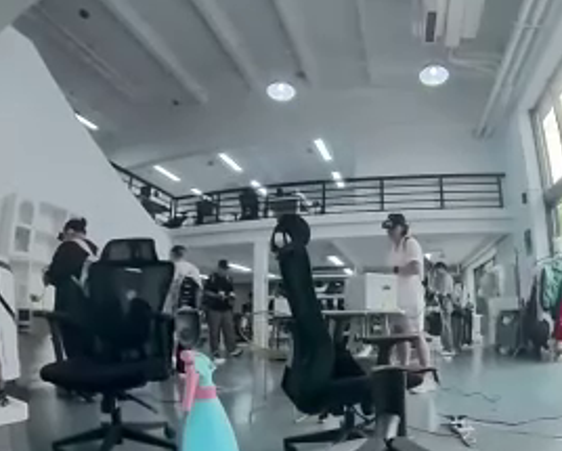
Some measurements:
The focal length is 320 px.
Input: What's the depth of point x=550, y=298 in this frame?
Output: 3.7 meters
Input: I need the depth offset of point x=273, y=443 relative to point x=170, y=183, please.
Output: -8.5 meters
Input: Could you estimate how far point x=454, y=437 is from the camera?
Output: 1.5 meters
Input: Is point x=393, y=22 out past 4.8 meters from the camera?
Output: yes
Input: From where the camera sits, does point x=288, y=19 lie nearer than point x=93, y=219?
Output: no
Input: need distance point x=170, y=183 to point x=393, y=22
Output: 7.6 meters
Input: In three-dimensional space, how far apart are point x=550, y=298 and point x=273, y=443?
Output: 4.7 meters
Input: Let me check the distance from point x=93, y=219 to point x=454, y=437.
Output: 5.2 meters
